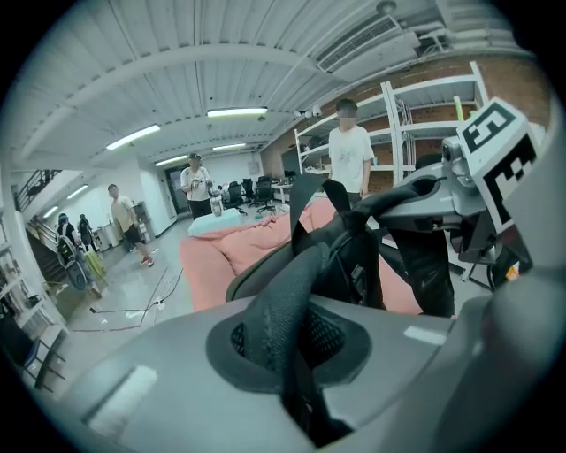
depth from camera for the spot at (288,216)
Answer: 0.53 meters
depth from camera for the spot at (236,161)
Answer: 5.00 meters
depth from camera for the spot at (287,172)
Answer: 3.84 meters
